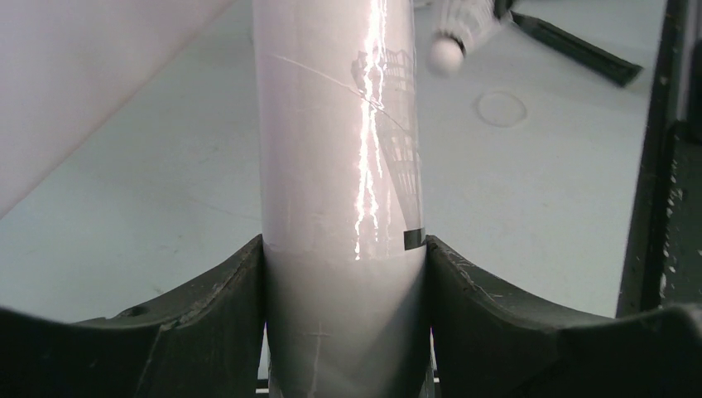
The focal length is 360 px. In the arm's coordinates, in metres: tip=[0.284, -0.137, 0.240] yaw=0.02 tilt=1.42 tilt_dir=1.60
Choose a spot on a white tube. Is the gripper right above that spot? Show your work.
White tube: pixel (344, 249)
Going straight down, the gripper lands at: (349, 242)
Error right in the picture ≈ 0.004 m
Error up in the picture ≈ -0.019 m
Picture right, in the arm's axes = (cos(yaw), sin(yaw)) = (cos(0.02), sin(0.02)) = (1.000, 0.020)
Picture up, in the arm's axes = (-sin(yaw), cos(yaw)) = (-0.020, 1.000)
Move = error right × picture right + error up × picture up = 0.004 × (1.000, 0.020) + (-0.019) × (-0.020, 1.000) = (0.004, -0.019) m
Target = tip + move = (0.284, -0.137) + (0.004, -0.019) = (0.288, -0.156) m
Length of the move = √(0.004² + (-0.019)²) = 0.019 m
Lined up (within 0.02 m)? 0.019 < 0.02, so yes
